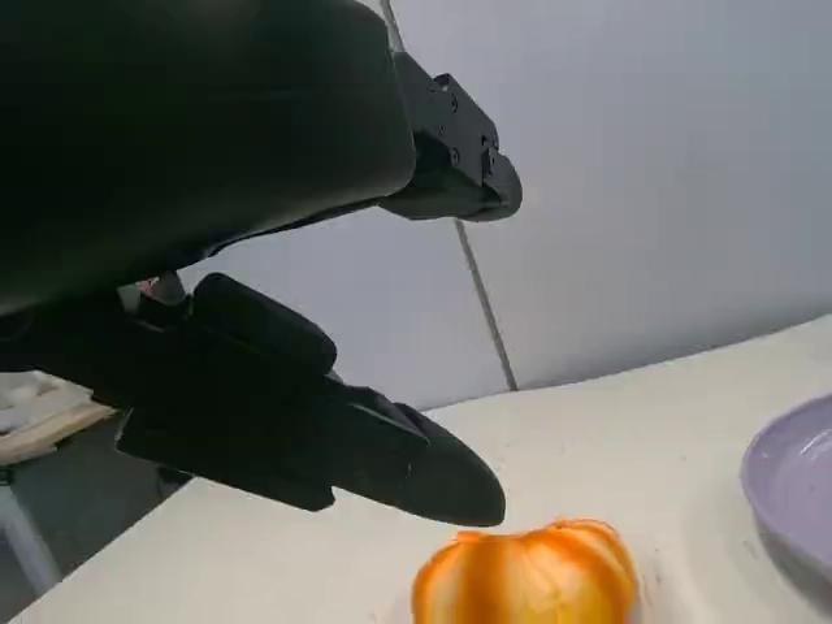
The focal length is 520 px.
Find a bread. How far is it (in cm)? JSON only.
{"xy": [527, 577], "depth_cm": 22.7}
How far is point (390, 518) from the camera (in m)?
0.421
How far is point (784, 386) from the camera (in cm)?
41.6
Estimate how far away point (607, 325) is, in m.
0.551
